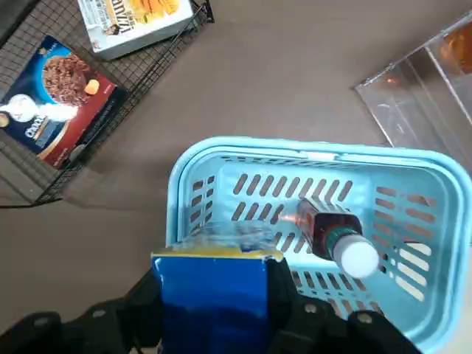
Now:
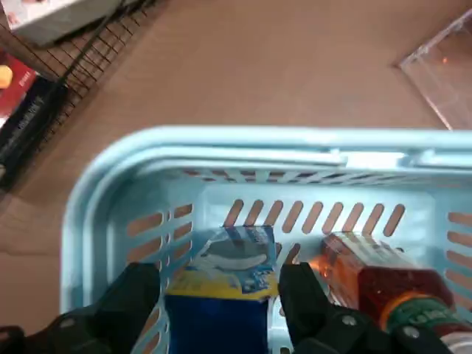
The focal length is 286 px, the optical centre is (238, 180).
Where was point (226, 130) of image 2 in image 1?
[251, 140]
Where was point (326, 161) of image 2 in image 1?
[298, 156]
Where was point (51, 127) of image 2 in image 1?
[115, 118]
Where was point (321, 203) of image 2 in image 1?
[298, 178]
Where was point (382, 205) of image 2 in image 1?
[338, 181]
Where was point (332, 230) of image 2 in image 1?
[305, 196]
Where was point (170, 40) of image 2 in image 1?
[201, 61]
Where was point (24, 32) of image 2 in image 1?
[102, 53]
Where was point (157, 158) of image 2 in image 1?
[216, 151]
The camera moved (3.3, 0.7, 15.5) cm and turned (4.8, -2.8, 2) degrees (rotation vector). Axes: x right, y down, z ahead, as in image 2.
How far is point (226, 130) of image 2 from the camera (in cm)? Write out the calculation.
In image 1: (251, 140)
Lens distortion: small
With the camera's turn undone = (251, 140) rotated by (-4.8, 2.8, -2) degrees = (264, 163)
Parallax in x = 264 - 226 = 38 px
Pixels from centre = 264 - 238 = 26 px
Depth = (focal length × move right - pixels from centre × move ahead) / parallax = (286 × 3.3 - 26 × 15.5) / 38 = (943.8 - 403) / 38 = 540.8 / 38 = 14.2 cm
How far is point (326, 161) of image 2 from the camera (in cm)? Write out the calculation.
In image 1: (298, 156)
Lens distortion: small
With the camera's turn undone = (298, 156) rotated by (-4.8, 2.8, -2) degrees = (312, 178)
Parallax in y = 178 - 161 = 17 px
Pixels from centre = 178 - 180 = -2 px
Depth = (focal length × move down - pixels from centre × move ahead) / parallax = (286 × 0.7 - (-2) × 15.5) / 17 = (200.2 - (-31)) / 17 = 231.2 / 17 = 13.6 cm
